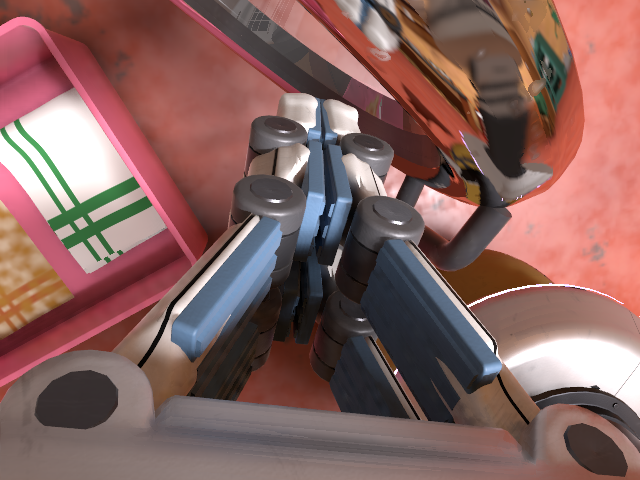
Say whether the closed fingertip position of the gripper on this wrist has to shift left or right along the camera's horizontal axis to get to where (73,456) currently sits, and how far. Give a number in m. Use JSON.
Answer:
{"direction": "left", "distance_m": 0.018}

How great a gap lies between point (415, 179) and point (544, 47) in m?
0.245

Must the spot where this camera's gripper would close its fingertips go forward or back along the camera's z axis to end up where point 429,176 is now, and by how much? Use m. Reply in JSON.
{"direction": "forward", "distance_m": 0.186}

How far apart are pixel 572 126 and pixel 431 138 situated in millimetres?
51

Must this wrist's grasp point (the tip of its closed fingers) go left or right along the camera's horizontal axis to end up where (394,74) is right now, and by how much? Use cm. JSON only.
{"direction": "right", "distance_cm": 2.7}

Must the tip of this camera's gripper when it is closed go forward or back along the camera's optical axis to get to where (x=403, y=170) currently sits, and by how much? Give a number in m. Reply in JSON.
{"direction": "forward", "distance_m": 0.243}

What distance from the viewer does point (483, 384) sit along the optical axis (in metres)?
0.071

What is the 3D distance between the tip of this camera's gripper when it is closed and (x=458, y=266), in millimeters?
173

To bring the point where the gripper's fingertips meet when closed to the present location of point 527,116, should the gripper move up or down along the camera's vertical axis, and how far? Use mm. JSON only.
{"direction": "up", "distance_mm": 24}

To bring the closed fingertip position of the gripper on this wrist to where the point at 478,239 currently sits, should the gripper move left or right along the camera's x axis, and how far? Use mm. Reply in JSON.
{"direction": "right", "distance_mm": 99}

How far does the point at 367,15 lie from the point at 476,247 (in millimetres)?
189

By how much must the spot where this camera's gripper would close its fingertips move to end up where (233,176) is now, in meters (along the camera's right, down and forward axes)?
(-0.137, -0.087, 0.612)

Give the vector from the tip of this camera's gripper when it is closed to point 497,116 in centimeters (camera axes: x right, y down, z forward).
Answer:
(6.2, -2.3, 0.3)

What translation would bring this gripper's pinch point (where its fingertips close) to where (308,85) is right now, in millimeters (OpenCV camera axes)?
(-7, -134, 305)

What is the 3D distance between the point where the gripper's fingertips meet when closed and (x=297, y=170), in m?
0.040

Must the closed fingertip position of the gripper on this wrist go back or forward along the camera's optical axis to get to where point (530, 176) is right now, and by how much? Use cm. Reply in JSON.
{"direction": "forward", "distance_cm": 4.7}

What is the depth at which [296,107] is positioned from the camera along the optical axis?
13.6 centimetres

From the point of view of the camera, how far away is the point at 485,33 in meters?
0.125

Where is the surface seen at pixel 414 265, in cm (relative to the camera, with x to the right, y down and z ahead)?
(1.7, 0.5, 8.5)

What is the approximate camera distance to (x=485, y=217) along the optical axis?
0.890 ft
